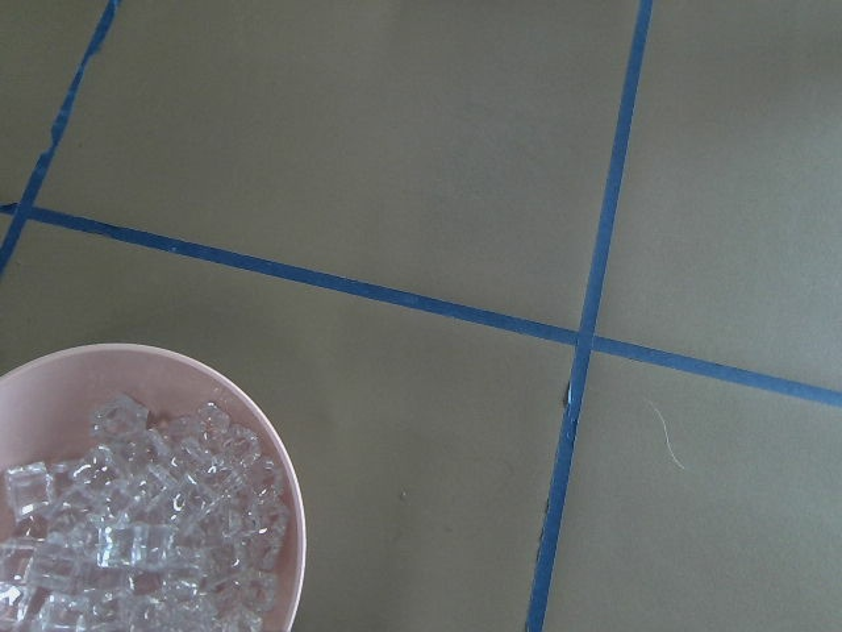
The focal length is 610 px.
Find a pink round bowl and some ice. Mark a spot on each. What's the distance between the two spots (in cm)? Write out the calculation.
Pink round bowl: pixel (48, 395), depth ≈ 32.8 cm
Ice: pixel (30, 493), depth ≈ 33.9 cm
Difference across the image ≈ 5.8 cm
Depth difference = 33.9 - 32.8 = 1.1 cm
Total distance = √(difference across the image² + depth difference²) = √(5.8² + 1.1²) = 5.9 cm
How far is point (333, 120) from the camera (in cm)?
44.7
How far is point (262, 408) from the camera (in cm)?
39.7
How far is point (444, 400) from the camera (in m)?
0.398
